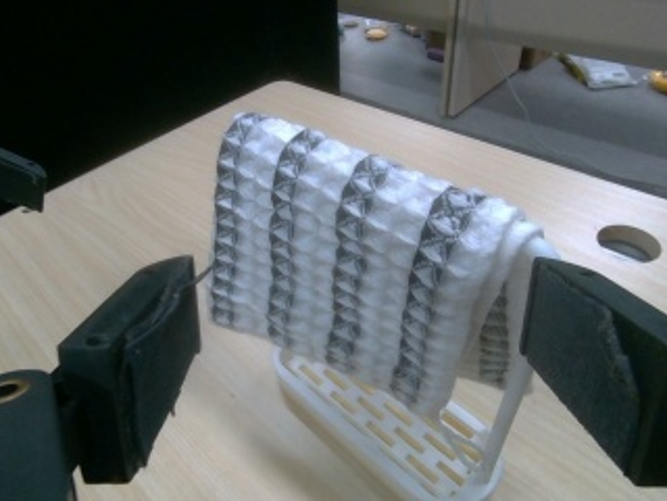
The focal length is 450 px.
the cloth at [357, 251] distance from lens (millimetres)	184
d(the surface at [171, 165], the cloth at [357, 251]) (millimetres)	447
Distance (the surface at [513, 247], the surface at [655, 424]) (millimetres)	80
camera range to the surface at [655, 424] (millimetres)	68
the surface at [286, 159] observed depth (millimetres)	189
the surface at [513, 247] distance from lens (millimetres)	143
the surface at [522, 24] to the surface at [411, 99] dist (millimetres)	567
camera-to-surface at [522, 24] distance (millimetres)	1508
